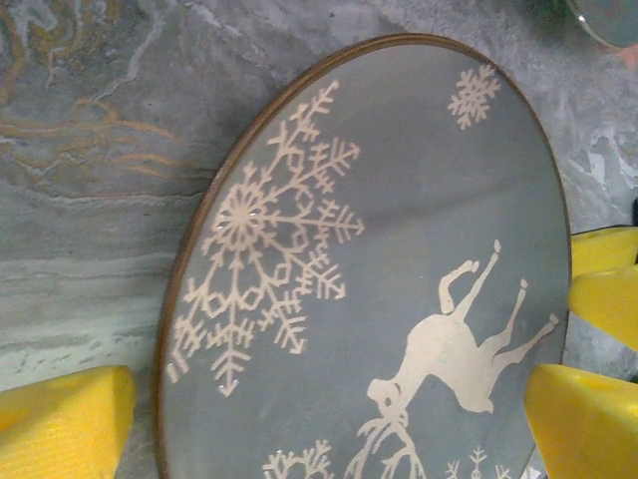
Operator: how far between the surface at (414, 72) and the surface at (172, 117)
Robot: About 8.2 centimetres
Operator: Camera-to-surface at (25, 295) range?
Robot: About 9.2 centimetres
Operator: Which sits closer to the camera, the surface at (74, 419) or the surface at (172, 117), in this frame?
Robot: The surface at (74, 419)
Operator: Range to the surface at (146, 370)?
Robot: About 11.0 centimetres
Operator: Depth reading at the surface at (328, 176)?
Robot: About 12.6 centimetres
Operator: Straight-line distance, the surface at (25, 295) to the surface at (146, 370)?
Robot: About 3.6 centimetres
